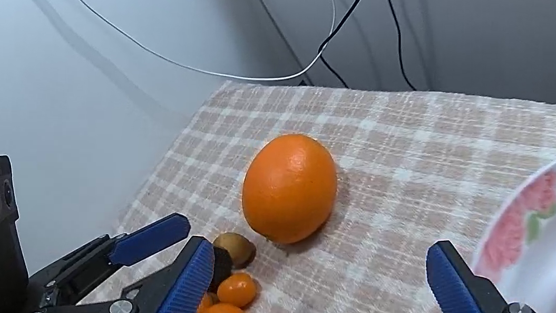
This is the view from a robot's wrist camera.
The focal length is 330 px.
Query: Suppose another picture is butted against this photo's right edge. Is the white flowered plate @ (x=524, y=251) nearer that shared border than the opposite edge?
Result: Yes
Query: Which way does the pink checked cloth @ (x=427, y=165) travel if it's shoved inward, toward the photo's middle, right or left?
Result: Left
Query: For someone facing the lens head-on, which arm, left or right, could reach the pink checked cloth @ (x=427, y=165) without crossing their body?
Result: Left
